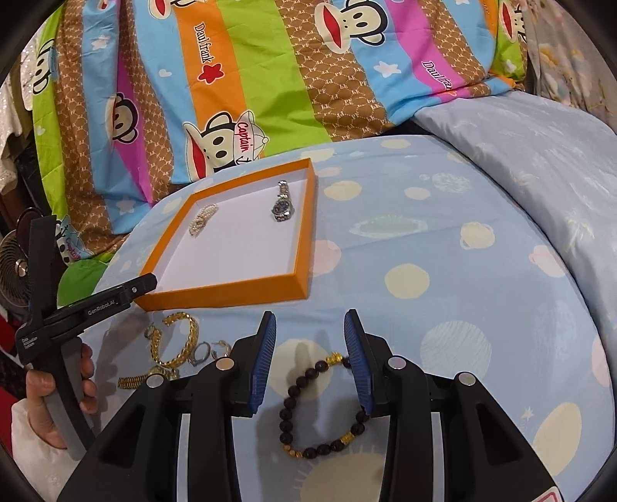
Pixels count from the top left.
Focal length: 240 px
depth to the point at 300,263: 18.6 centimeters.
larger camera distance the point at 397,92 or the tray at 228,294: The point at 397,92.
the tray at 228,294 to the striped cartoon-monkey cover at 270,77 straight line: 52.5 centimeters.
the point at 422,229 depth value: 20.6 centimeters.
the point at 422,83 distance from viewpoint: 39.5 centimeters.
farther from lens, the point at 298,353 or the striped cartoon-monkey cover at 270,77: The striped cartoon-monkey cover at 270,77.
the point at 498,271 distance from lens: 15.0 centimeters.
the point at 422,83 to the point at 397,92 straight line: 8.2 centimeters.
